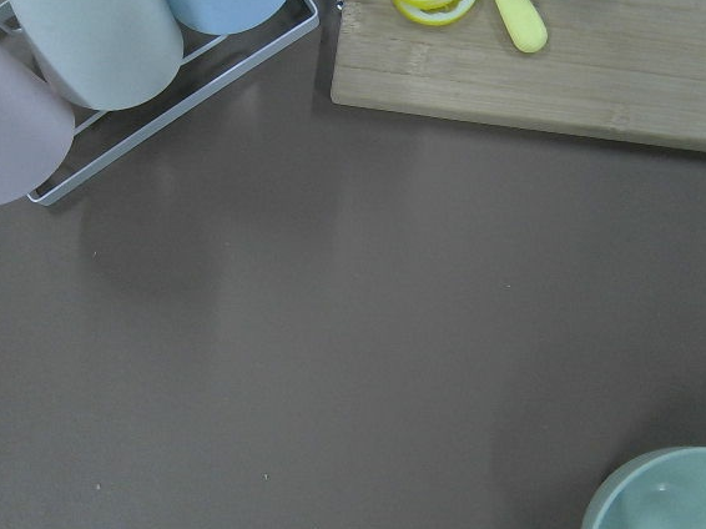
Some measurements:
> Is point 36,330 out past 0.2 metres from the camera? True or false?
true
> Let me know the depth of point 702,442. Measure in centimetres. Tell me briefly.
The z-distance from the camera to point 702,442 is 37.1 centimetres.
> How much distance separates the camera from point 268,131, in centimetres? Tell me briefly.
Point 268,131 appears at a camera distance of 39.1 centimetres.
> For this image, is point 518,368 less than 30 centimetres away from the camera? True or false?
false
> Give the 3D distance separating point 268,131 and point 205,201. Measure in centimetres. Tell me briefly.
The estimated distance from point 205,201 to point 268,131 is 6.3 centimetres.
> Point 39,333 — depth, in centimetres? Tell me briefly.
The distance from the camera to point 39,333 is 38.4 centimetres.
